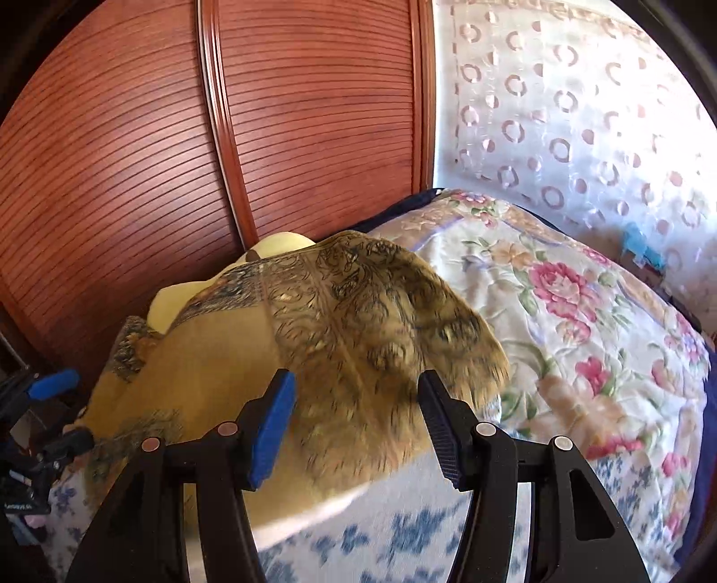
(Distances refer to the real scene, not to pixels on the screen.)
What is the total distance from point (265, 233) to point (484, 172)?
1426mm

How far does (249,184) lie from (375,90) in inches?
19.07

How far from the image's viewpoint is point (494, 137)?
127.0 centimetres

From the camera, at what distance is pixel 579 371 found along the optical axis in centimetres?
41.7

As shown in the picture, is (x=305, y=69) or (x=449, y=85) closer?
(x=305, y=69)

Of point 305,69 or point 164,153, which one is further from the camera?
point 305,69

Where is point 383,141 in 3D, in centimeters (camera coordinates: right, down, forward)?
(8.4, -53.6, 79.9)

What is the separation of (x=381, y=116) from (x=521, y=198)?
109.0 cm

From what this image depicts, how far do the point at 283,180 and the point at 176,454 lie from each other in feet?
2.290

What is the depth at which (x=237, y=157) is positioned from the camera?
527 mm

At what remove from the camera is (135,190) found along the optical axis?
40.2 centimetres

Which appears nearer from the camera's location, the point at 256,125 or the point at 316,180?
the point at 256,125

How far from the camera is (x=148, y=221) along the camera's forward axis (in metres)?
0.461

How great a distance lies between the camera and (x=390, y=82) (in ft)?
2.221

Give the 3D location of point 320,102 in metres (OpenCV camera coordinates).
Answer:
(-0.095, -0.528, 0.584)

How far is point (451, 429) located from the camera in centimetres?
8.2

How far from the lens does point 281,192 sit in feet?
2.162
